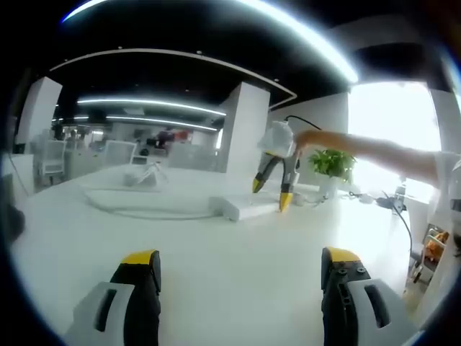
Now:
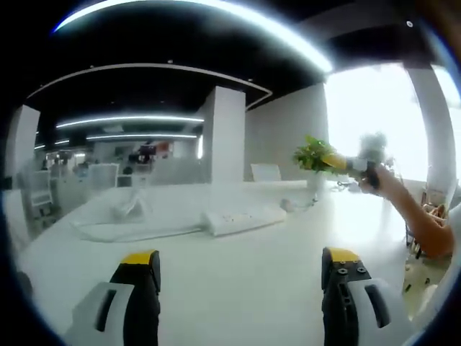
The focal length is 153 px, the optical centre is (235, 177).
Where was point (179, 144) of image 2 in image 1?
[198, 135]
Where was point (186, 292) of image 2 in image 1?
[184, 251]
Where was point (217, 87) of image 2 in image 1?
[242, 83]
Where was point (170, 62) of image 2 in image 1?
[199, 53]
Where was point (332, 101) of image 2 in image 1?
[354, 111]
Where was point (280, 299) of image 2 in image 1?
[281, 274]
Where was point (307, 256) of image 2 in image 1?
[312, 242]
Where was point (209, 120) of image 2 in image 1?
[231, 114]
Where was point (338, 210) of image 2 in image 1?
[346, 213]
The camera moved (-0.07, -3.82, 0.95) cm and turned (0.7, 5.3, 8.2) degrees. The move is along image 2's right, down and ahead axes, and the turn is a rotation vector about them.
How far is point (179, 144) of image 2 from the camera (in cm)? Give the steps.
Same point in image 1: (198, 135)
Lens distortion: small
Without the rotation = (198, 135) rotated by (-0.7, -5.3, -8.2) degrees = (177, 143)
Parallax in x = 177 - 179 = -2 px, too small to triangulate
Depth ~ 401.7 cm
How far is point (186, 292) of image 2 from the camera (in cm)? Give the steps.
Same point in image 1: (184, 251)
Lens distortion: too large to triangulate
Depth ~ 12.6 cm
